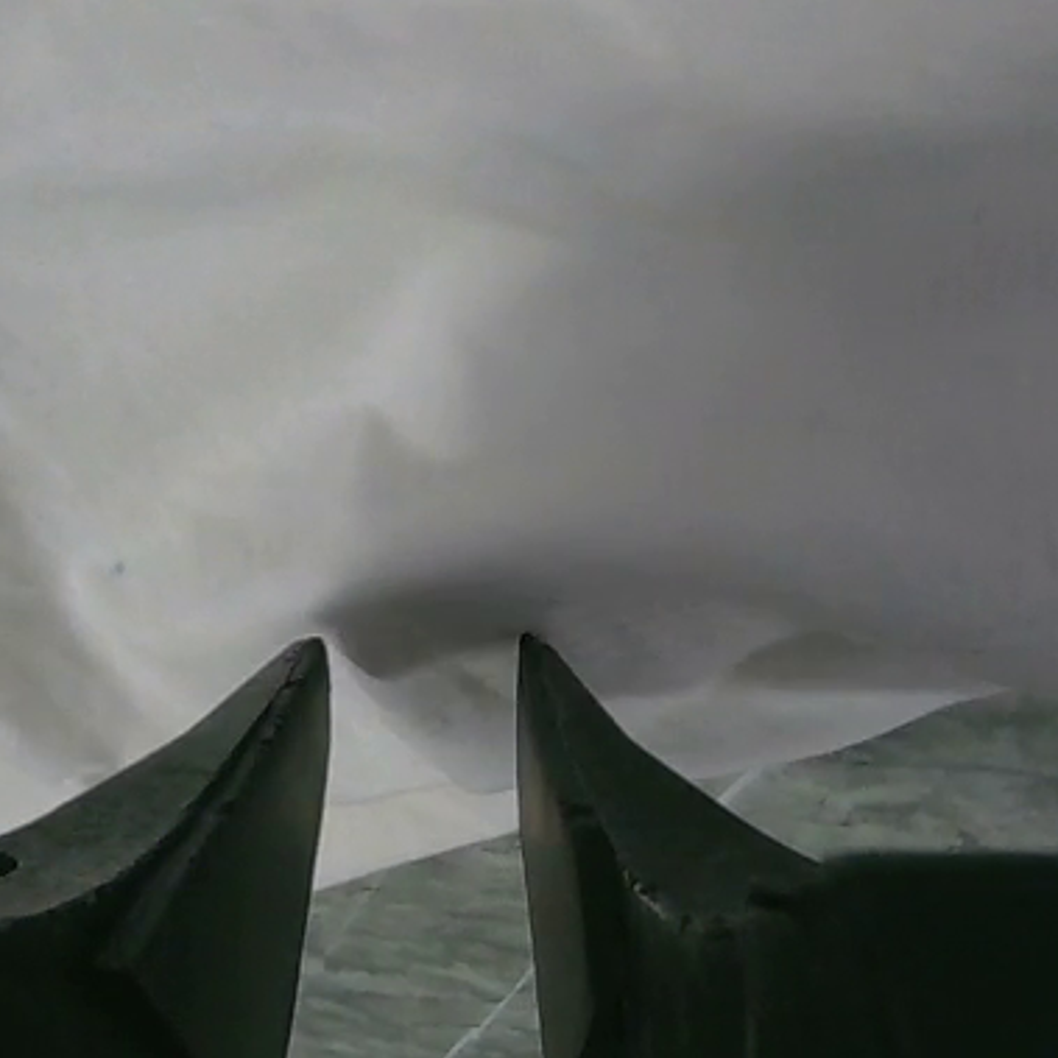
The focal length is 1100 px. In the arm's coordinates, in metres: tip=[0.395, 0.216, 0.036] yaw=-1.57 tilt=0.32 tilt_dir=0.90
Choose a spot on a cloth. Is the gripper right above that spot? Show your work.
Cloth: pixel (760, 283)
Where the gripper would land: (431, 632)
Offset right in the image ≈ 0.036 m
Offset up in the image ≈ 0.054 m
Image right, in the arm's axes = (cos(yaw), sin(yaw)) = (cos(-1.57), sin(-1.57)) = (0.001, -1.000)
Image up, in the arm's axes = (-sin(yaw), cos(yaw)) = (1.000, 0.001)
Move = offset right · image right + offset up · image up = 0.036 · (0.001, -1.000) + 0.054 · (1.000, 0.001) = (0.054, -0.036) m
Target = tip + move = (0.395, 0.216) + (0.054, -0.036) = (0.449, 0.180) m
Length of the move = √(0.054² + (-0.036)²) = 0.065 m
Lined up (within 0.02 m)? 0.065 ≥ 0.02, so no
